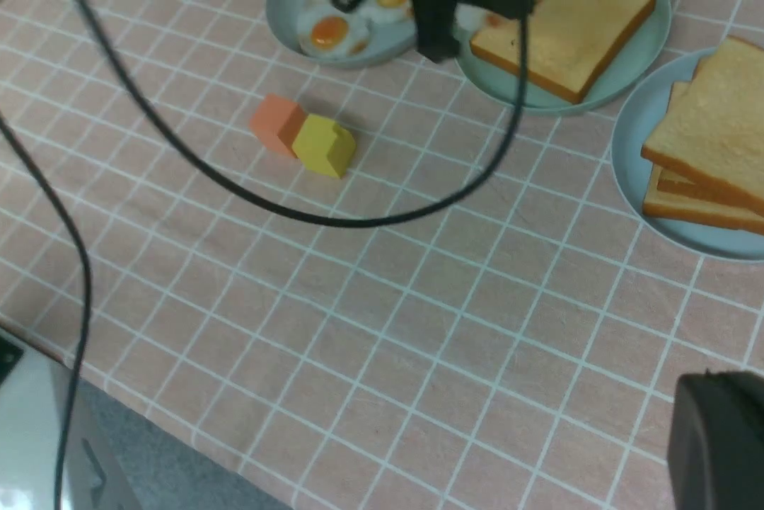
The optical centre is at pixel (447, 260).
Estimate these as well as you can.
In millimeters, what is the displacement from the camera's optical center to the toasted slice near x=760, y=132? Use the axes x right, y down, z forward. (211, -88, 436)
